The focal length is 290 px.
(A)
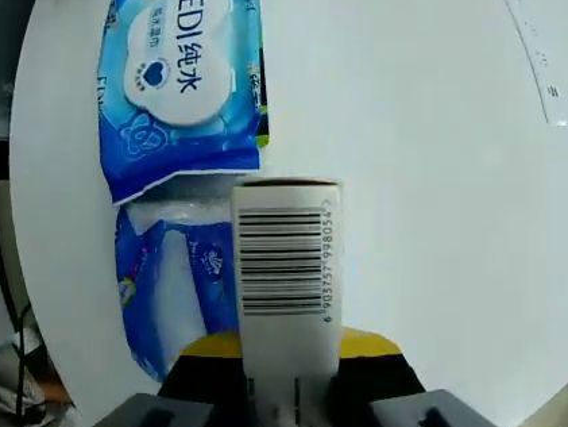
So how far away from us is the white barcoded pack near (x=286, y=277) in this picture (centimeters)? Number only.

7.3

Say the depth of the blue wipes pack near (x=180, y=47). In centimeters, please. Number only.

14.8

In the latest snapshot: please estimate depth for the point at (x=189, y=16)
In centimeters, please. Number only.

14.6

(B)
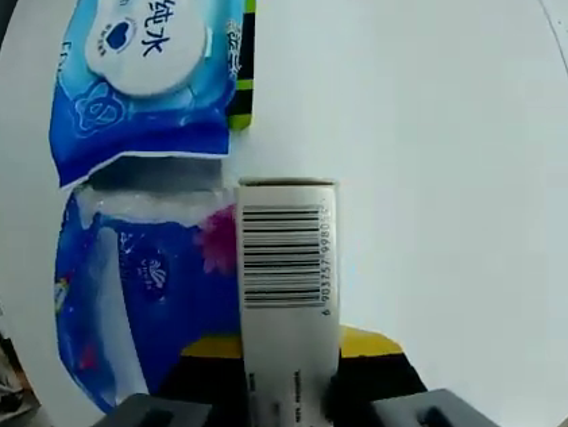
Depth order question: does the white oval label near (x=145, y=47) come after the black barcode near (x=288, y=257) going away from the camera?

yes

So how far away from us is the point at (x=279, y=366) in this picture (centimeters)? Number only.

7.3

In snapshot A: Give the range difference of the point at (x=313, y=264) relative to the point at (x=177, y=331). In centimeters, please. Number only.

-6.0

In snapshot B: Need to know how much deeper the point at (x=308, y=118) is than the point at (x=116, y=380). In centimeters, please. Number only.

5.2

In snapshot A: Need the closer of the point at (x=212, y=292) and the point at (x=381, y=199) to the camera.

point at (x=212, y=292)

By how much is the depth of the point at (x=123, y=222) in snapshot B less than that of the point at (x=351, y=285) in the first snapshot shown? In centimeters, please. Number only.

9.8

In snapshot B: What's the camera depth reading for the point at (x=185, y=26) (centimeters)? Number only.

10.8

